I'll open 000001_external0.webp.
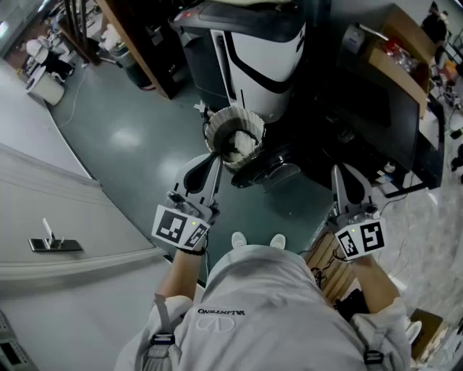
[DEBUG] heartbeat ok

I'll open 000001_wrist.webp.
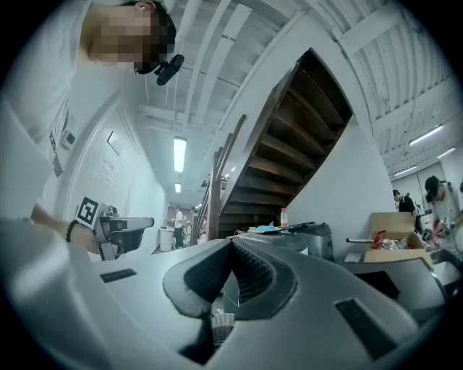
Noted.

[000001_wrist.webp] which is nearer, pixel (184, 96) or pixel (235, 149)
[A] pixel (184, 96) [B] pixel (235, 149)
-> [A]
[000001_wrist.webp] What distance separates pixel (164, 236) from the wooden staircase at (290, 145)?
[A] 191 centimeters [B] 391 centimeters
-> [B]
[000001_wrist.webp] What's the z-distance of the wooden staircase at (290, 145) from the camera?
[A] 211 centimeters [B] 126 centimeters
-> [B]
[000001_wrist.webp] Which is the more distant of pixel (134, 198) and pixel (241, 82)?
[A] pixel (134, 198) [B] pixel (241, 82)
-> [A]
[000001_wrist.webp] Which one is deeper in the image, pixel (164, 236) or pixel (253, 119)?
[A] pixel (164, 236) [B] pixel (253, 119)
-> [A]
